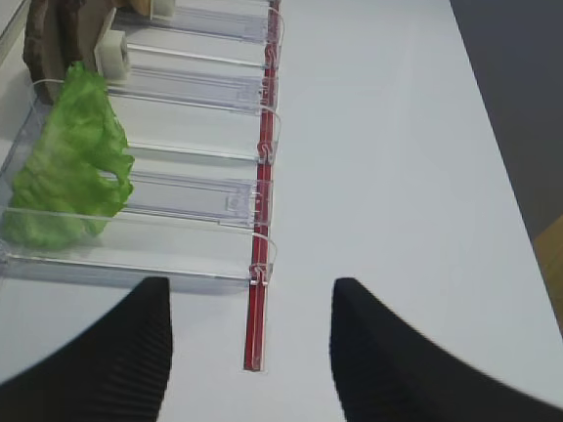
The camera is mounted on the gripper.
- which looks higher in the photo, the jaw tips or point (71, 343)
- In the photo, the jaw tips appear higher than point (71, 343).
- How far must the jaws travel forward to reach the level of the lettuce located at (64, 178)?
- The approach-axis offset between the TCP and the lettuce located at (64, 178) is 16.8 centimeters.
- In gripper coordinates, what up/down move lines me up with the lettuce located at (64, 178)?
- The gripper's vertical error to the lettuce located at (64, 178), expressed in its own frame, is 2.3 centimeters down.
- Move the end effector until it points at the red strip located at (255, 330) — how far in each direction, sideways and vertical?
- For a straight-on approach to the red strip located at (255, 330), shift the end effector 0.2 centimeters to the right and 11.4 centimeters down.
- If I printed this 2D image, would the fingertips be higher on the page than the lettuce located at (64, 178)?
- No.
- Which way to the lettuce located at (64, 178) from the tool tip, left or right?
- To bring the tool in line with the lettuce located at (64, 178), nudge it left.
